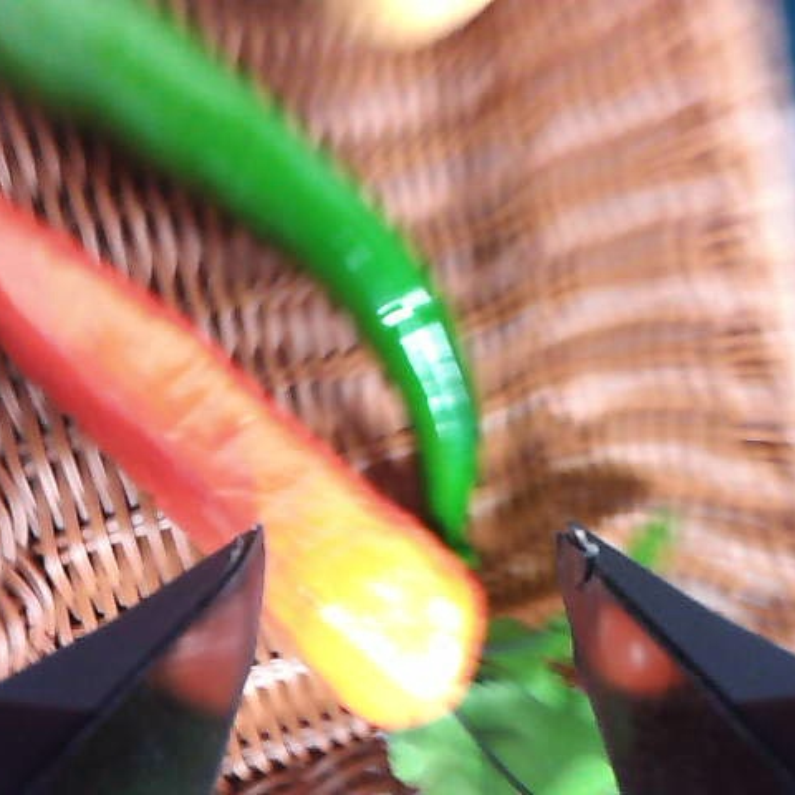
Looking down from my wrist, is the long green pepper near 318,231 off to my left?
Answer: yes
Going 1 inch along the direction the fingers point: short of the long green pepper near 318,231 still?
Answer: yes
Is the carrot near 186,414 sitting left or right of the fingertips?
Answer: left
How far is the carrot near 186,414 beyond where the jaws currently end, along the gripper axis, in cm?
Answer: 2.0
